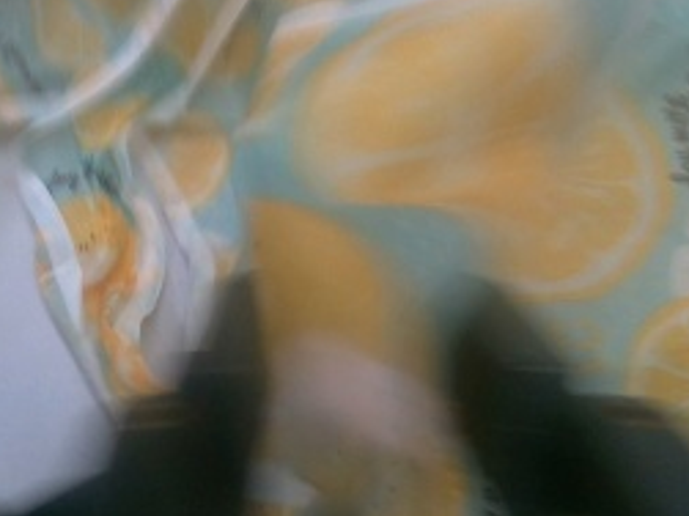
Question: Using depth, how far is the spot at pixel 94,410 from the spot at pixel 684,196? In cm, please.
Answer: 16.6 centimeters.

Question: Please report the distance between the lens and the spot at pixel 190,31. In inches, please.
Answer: 7.3 inches.

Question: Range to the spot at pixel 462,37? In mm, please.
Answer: 168 millimeters.

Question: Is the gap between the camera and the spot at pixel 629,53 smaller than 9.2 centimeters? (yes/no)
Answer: No.

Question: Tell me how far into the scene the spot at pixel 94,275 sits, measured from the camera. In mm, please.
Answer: 168 millimeters.

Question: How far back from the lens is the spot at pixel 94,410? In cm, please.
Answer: 15.3 centimeters.

